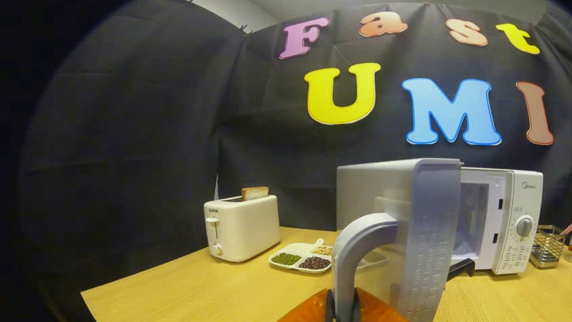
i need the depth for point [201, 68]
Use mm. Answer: 963 mm
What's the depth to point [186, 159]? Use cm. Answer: 91.3 cm
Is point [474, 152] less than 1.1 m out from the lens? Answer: yes
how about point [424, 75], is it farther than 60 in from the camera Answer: no
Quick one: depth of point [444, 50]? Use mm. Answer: 629 mm
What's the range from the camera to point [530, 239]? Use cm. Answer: 18.6 cm
